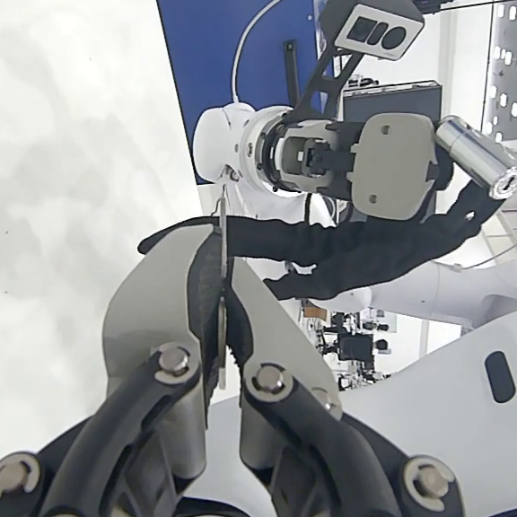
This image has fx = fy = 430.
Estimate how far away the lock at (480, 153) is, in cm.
23.2
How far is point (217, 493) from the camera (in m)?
0.56
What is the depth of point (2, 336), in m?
0.34
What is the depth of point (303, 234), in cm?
26.9
